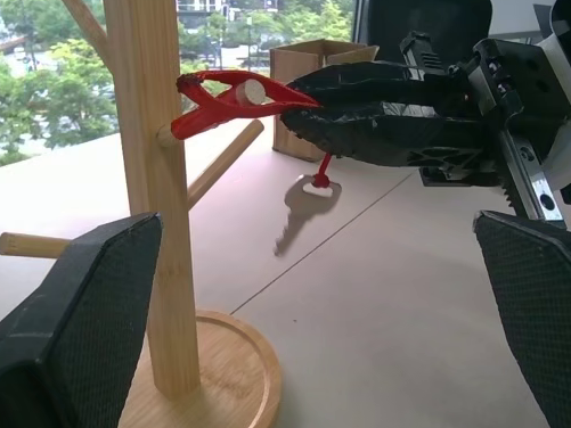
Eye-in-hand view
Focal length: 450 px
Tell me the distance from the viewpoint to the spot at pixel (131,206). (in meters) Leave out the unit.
0.206
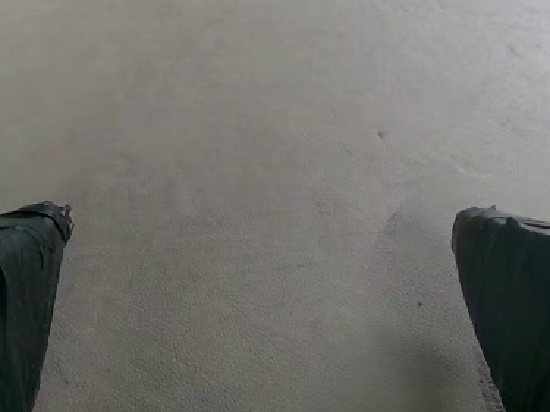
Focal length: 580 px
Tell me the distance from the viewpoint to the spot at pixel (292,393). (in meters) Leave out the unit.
0.103
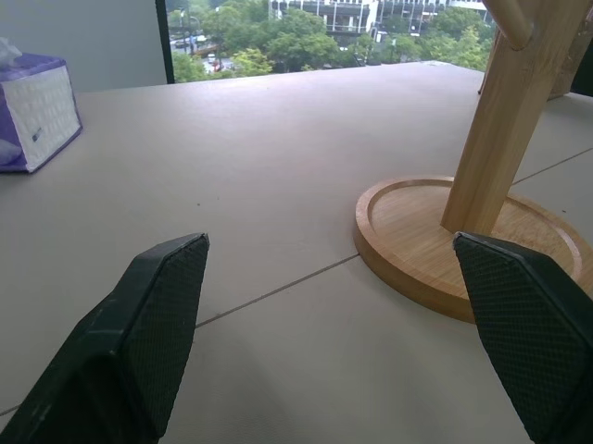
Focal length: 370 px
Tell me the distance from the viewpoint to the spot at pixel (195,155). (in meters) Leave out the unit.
0.330
